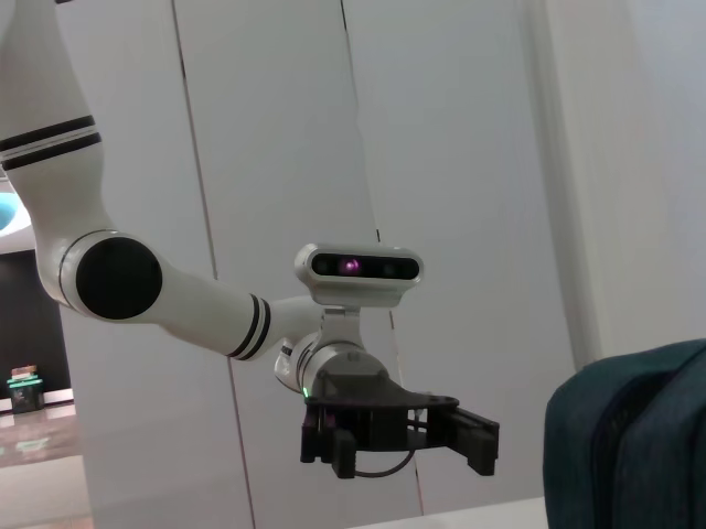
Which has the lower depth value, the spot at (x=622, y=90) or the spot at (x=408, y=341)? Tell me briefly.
The spot at (x=622, y=90).
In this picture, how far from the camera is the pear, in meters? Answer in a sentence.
I can't find the pear in this picture.
